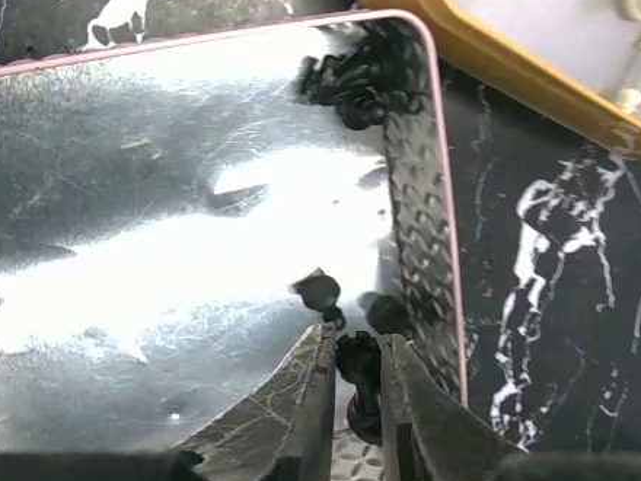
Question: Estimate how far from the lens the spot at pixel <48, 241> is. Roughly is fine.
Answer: Around 22 cm

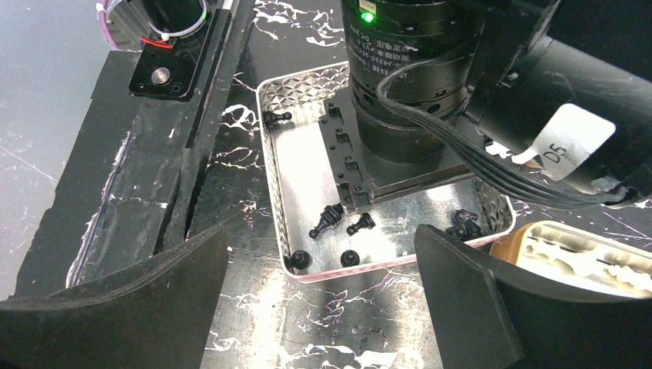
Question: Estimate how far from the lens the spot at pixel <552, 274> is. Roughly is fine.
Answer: Around 26 cm

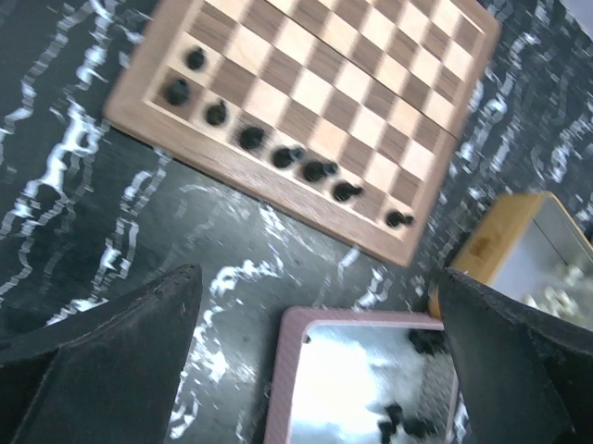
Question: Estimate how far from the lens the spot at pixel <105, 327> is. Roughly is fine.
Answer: Around 9 cm

